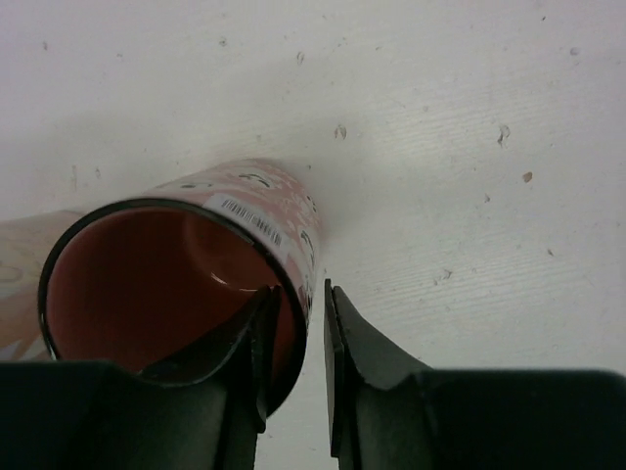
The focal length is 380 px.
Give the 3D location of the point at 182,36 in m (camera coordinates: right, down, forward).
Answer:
(-0.076, -0.112, 0.211)

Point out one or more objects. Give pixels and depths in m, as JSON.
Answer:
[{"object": "pink patterned cup", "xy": [254, 211], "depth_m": 0.132}]

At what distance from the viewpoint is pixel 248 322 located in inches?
4.33

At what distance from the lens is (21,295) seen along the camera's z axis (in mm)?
159

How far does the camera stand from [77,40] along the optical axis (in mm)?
216

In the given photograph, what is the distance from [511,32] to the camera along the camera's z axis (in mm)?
197

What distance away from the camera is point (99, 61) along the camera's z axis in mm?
218

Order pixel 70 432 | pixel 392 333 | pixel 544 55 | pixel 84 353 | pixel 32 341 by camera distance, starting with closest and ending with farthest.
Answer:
pixel 70 432
pixel 84 353
pixel 32 341
pixel 544 55
pixel 392 333

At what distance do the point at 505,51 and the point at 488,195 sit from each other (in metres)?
0.076

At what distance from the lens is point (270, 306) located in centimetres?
13.3

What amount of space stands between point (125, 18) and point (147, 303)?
16.1cm

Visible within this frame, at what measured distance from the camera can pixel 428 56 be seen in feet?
0.665

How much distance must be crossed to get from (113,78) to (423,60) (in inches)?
6.91

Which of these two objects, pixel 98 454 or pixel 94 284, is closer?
pixel 98 454

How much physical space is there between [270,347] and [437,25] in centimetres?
18.2

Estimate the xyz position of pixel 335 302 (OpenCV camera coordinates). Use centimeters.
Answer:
(0.6, 2.2, 13.2)

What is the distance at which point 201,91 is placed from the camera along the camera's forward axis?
8.53 inches

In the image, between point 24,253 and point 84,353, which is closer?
point 84,353
